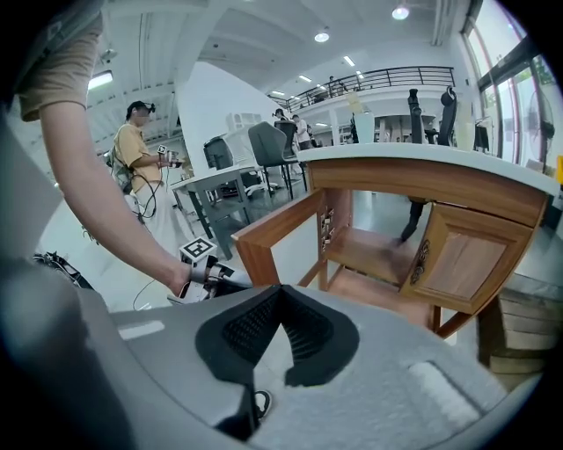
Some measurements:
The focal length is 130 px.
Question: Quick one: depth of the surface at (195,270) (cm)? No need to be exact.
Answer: Somewhere near 24 cm.

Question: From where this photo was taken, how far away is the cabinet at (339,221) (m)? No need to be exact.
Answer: It's 0.52 m away.

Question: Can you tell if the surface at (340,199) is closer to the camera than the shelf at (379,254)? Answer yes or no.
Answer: no

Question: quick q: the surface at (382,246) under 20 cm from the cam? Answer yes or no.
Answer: no

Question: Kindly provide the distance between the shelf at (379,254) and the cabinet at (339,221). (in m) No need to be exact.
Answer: Looks like 0.20 m.

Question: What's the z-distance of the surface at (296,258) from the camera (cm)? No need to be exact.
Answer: Approximately 32 cm.

